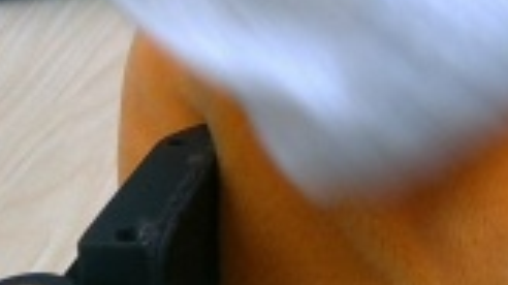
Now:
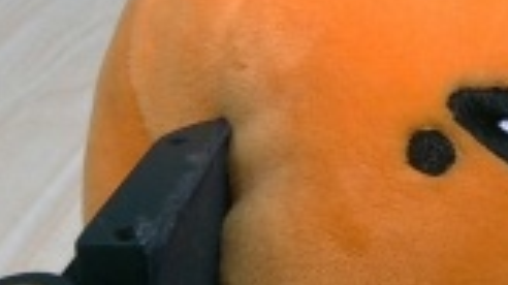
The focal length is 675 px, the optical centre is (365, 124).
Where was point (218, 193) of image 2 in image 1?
on the gripper
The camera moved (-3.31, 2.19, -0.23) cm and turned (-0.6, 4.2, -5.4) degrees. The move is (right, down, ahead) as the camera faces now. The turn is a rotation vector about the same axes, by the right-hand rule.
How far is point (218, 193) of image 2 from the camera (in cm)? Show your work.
In image 1: it moves with the camera, so can't triangulate
Depth ≈ 8.1 cm
